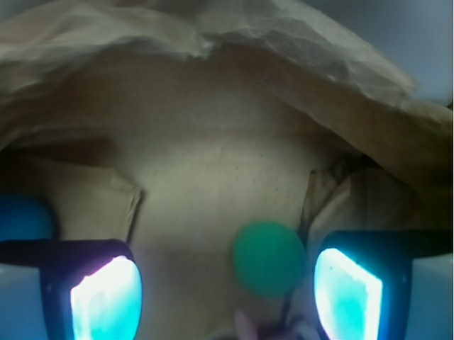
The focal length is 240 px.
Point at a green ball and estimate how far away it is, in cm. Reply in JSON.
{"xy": [268, 251], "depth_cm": 12.4}
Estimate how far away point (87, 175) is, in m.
0.141
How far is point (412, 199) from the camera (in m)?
0.126
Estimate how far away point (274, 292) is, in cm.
12.2
